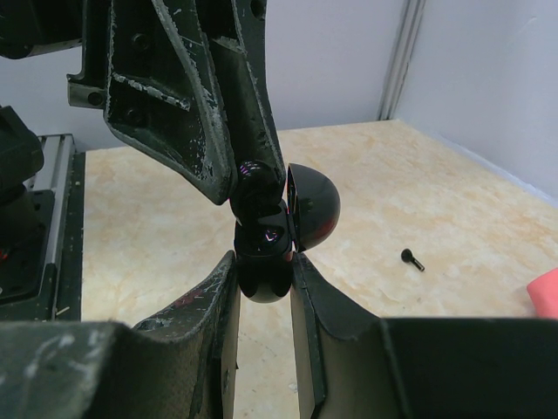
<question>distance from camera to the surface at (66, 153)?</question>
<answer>Along the camera's viewing axis, the surface at (66, 153) is 58.5 cm out.</answer>
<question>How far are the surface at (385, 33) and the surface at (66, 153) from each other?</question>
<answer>The real-world distance between the surface at (385, 33) and the surface at (66, 153) is approximately 71.2 cm.</answer>
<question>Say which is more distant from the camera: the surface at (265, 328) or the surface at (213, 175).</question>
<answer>Of the surface at (265, 328) and the surface at (213, 175), the one sitting further away is the surface at (265, 328).</answer>
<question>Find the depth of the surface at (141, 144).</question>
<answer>Looking through the camera, the surface at (141, 144) is about 14.0 cm away.</answer>
